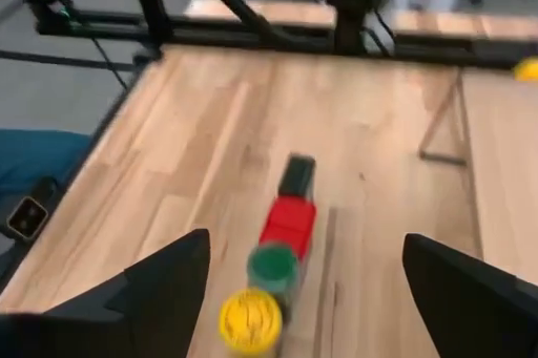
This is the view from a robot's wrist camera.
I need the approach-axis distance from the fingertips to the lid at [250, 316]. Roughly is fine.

0.11 m ahead.

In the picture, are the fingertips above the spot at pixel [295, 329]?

Yes.

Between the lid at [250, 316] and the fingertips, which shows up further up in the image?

In the image, the fingertips appear further up.

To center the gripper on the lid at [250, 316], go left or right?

Confirmed: left.

